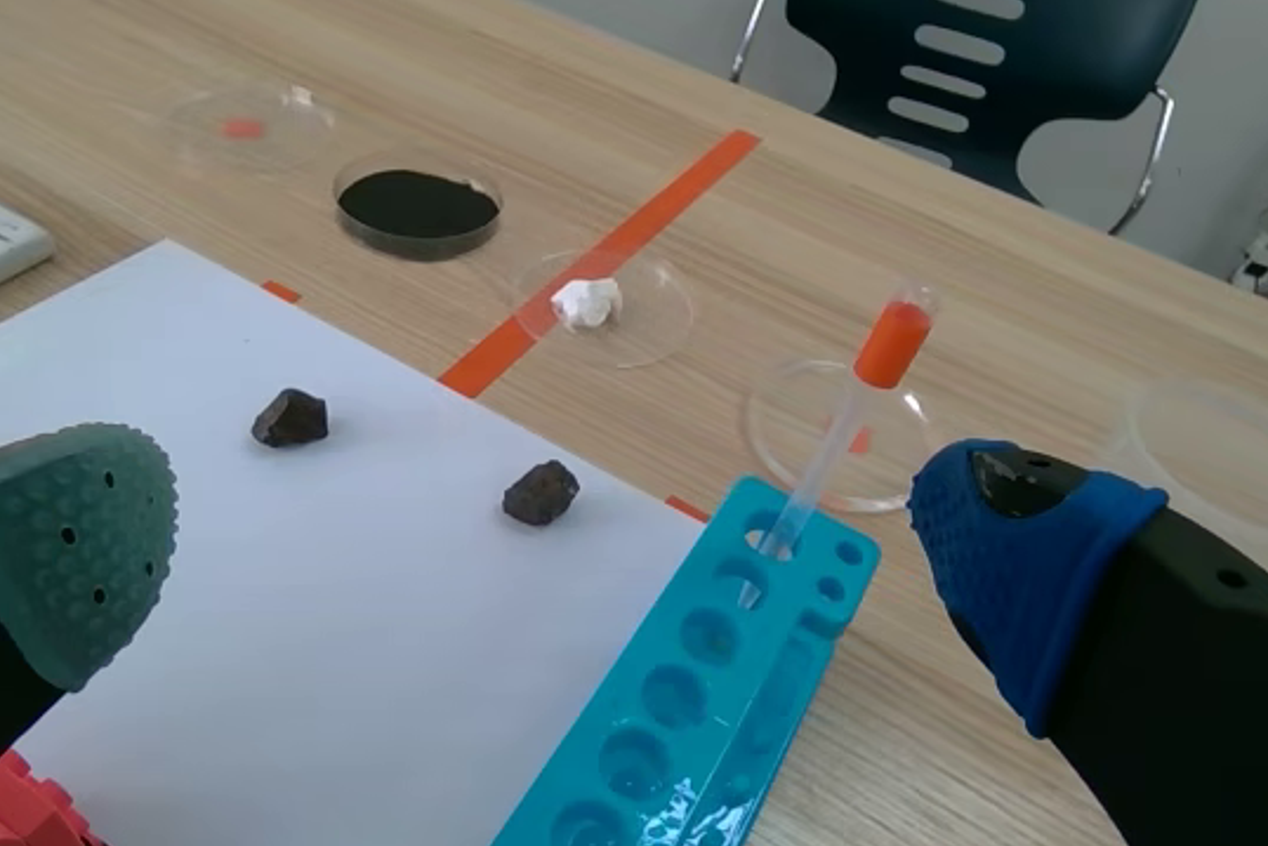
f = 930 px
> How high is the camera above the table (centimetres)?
28.6
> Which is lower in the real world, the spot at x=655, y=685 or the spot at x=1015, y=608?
spot at x=655, y=685
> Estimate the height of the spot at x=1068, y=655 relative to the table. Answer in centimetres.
21.3
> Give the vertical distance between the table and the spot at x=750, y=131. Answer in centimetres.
0.0
